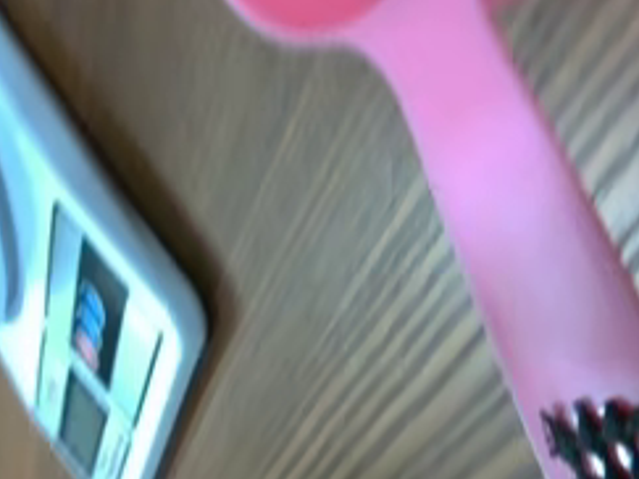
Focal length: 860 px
Relative to the camera, the spot at (53, 432) sits at a depth of 35.5 cm.
A string stretched from the spot at (443, 90) to the spot at (232, 98) would measure 12.5 cm.
The 3D distance between the spot at (524, 314) and the spot at (592, 146) comes to 5.7 cm.
The spot at (69, 364) appears at a camera distance of 31.1 cm.
The z-distance from the camera to the spot at (443, 90) is 9.2 cm.
Of the spot at (524, 314) and the spot at (35, 9), the lower depth value goes to the spot at (524, 314).
